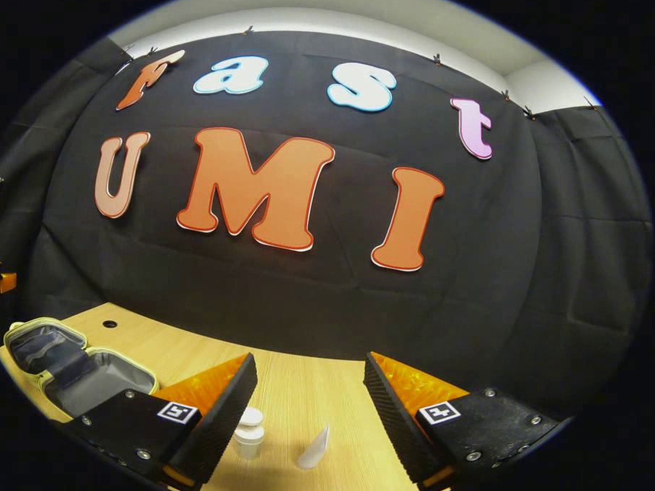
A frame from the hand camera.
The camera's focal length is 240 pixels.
3D dist the table seen at <306, 382> to pixel <212, 139> = 0.742 meters
the table seen at <306, 382> distance from viewpoint = 0.496 meters
farther-by pixel <431, 338> vs pixel <212, 139> = 0.161 meters
distance from camera to pixel <215, 350> = 0.529 meters
